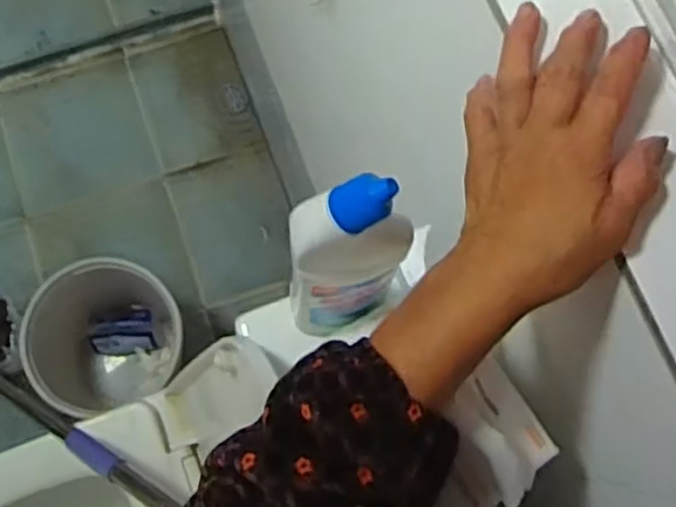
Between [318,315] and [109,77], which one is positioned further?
[109,77]

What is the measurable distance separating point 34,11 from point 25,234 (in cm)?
52.8

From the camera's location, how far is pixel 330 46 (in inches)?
46.43

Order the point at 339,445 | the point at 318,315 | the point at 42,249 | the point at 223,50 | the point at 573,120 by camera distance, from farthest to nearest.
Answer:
1. the point at 223,50
2. the point at 42,249
3. the point at 318,315
4. the point at 573,120
5. the point at 339,445

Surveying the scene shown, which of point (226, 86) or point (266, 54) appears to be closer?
point (266, 54)

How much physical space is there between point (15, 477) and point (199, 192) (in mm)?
698

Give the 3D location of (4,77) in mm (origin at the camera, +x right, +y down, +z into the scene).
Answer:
(-744, -393, 1489)

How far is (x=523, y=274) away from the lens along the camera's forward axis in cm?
38.1

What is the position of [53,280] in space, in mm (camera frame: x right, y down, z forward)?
(-472, 45, 1125)

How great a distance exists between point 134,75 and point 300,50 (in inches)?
19.98

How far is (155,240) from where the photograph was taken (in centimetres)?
145.5

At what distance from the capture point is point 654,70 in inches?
16.87

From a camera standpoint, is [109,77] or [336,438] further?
[109,77]

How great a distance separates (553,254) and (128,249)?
3.978 ft

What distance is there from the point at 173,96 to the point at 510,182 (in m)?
1.245

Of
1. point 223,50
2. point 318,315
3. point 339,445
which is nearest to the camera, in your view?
point 339,445

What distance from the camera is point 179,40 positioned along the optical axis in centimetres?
155.5

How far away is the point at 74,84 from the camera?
1487mm

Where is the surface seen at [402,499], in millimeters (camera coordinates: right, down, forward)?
(30, 121, 360)

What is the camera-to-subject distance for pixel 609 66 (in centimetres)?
39.9

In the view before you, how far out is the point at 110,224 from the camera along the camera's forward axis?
1.459 metres

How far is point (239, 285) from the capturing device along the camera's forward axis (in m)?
1.481

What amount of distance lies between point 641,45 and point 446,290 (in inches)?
6.57
